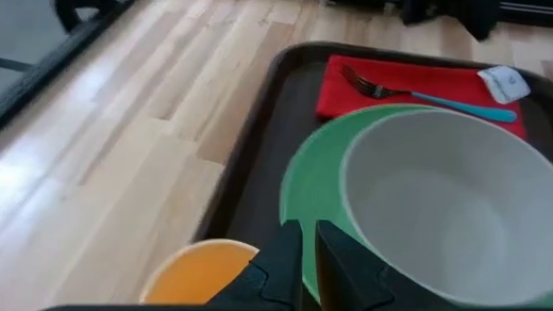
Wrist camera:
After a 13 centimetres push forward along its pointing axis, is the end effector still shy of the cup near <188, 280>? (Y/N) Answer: N.
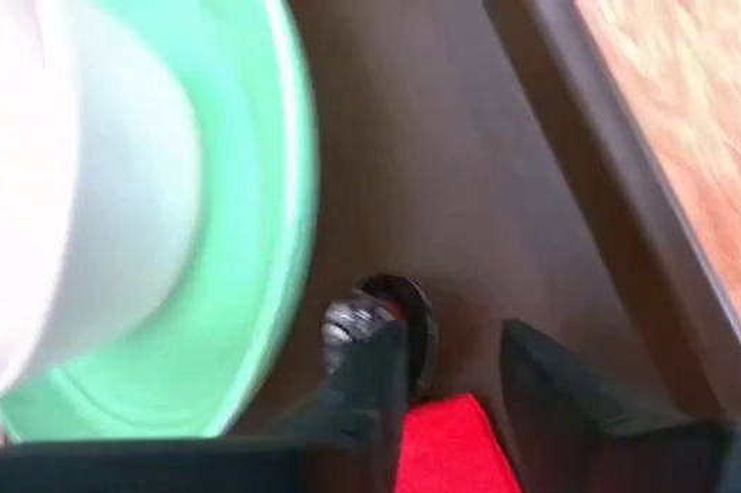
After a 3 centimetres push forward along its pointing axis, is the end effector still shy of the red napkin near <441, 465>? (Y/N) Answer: N.
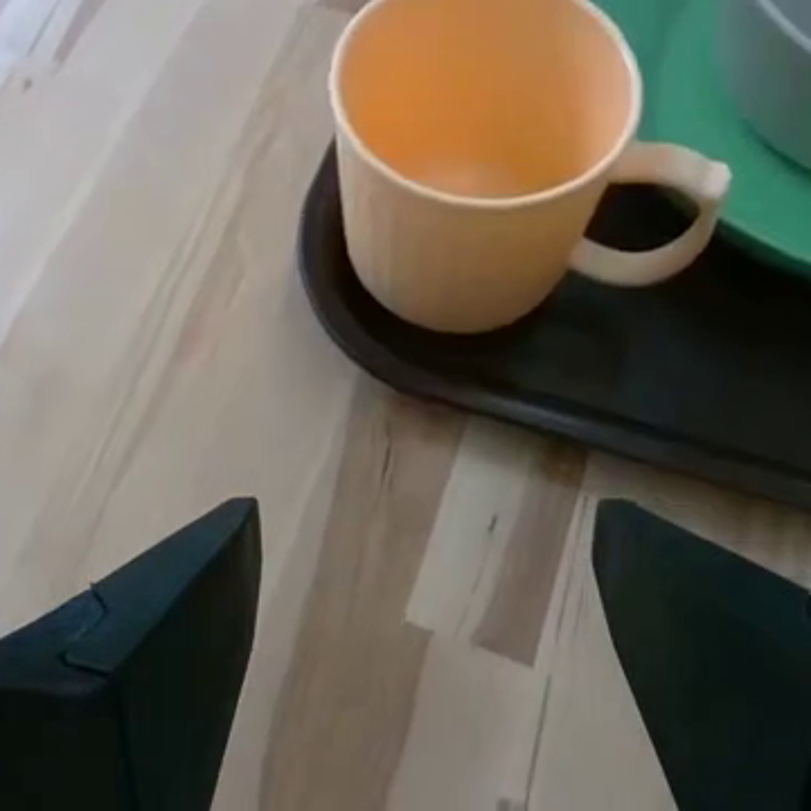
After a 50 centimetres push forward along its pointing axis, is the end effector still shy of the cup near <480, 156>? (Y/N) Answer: N.
